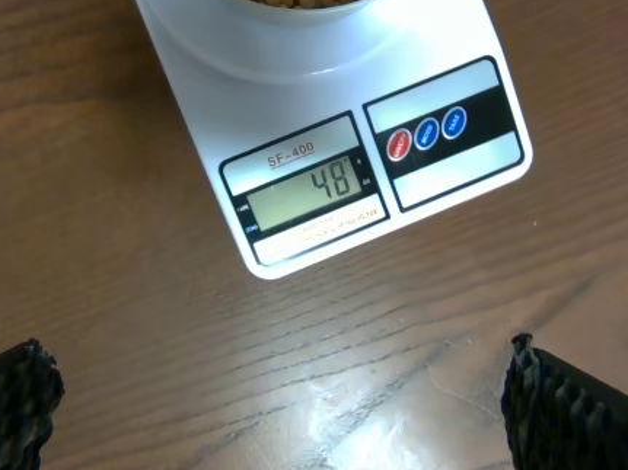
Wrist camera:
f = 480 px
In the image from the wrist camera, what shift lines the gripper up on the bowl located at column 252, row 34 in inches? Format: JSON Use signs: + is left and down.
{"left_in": 0.5, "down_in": -2.0}
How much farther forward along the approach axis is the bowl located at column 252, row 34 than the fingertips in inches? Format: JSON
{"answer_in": 5.6}
